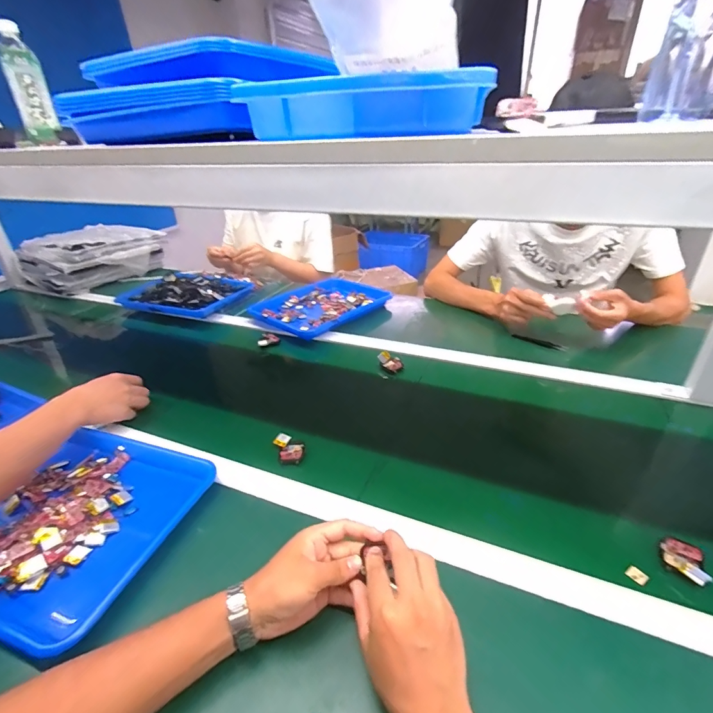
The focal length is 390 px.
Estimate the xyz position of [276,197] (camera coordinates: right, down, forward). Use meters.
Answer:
(-0.072, -0.143, 0.355)

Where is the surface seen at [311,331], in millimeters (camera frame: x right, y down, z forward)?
(-102, -58, 899)

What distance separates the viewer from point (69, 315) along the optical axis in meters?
1.23

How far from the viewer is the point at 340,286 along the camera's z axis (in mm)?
1147

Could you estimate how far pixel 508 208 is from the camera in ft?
0.93

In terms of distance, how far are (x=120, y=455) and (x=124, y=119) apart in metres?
0.44

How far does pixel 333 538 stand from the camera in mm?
405

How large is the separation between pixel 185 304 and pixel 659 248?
45.46 inches

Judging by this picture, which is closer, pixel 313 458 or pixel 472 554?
pixel 472 554

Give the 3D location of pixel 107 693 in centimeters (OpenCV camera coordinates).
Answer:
(-19.0, 25.8, 30.2)

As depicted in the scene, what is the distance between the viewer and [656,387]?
0.70 m

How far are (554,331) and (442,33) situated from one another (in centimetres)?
74.8

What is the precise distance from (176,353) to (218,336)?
50.1cm

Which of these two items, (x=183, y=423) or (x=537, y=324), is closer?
(x=183, y=423)

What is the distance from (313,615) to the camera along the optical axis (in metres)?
0.39

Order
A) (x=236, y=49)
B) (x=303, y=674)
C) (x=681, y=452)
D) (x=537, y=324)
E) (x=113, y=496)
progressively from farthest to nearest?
(x=537, y=324) > (x=681, y=452) > (x=113, y=496) > (x=236, y=49) > (x=303, y=674)

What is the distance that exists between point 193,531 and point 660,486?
2.634 feet

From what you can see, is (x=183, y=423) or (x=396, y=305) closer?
(x=183, y=423)

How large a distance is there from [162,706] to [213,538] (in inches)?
7.55

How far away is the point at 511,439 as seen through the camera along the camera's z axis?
0.89 meters

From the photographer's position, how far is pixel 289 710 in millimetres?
339

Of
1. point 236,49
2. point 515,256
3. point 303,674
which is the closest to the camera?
point 303,674

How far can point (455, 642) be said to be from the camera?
12.35 inches
